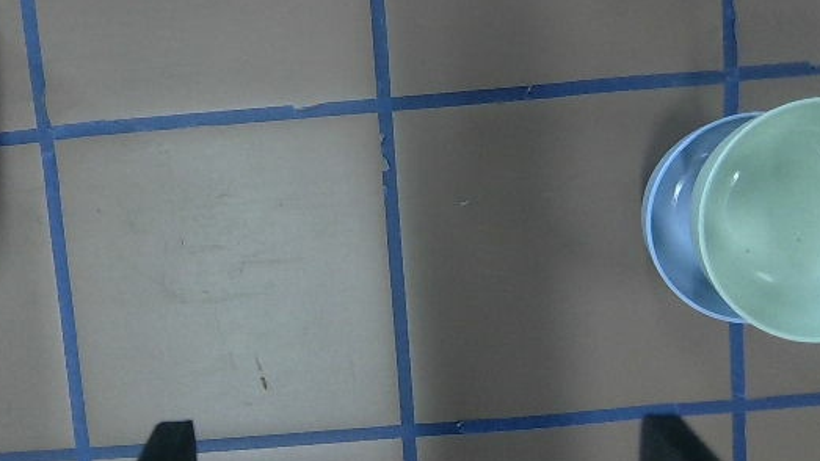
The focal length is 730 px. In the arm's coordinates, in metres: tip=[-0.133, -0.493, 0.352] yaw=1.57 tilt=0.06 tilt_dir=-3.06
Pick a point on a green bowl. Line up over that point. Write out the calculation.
Green bowl: pixel (772, 204)
Spot straight below the gripper: (381, 227)
Gap right in the image: about 0.273 m
Gap up in the image: about 0.012 m
Image right, in the arm's axes = (cos(yaw), sin(yaw)) = (cos(1.57), sin(1.57)) = (0.001, 1.000)
Image up, in the arm's axes = (-sin(yaw), cos(yaw)) = (-1.000, 0.001)
Move = gap right * image right + gap up * image up = 0.273 * (0.001, 1.000) + 0.012 * (-1.000, 0.001) = (-0.012, 0.273) m
New position = tip + move = (-0.133, -0.493) + (-0.012, 0.273) = (-0.145, -0.220) m
Length of the move = sqrt((-0.012)^2 + 0.273^2) = 0.273 m
Lined up already (within 0.02 m)? 0.273 >= 0.02, so no
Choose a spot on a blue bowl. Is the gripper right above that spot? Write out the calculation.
Blue bowl: pixel (671, 184)
Spot straight below the gripper: (381, 227)
Gap right in the image: about 0.187 m
Gap up in the image: about 0.031 m
Image right, in the arm's axes = (cos(yaw), sin(yaw)) = (cos(1.57), sin(1.57)) = (0.001, 1.000)
Image up, in the arm's axes = (-sin(yaw), cos(yaw)) = (-1.000, 0.001)
Move = gap right * image right + gap up * image up = 0.187 * (0.001, 1.000) + 0.031 * (-1.000, 0.001) = (-0.031, 0.187) m
New position = tip + move = (-0.133, -0.493) + (-0.031, 0.187) = (-0.164, -0.306) m
Length of the move = sqrt((-0.031)^2 + 0.187^2) = 0.190 m
Lined up (within 0.02 m)? 0.190 >= 0.02, so no
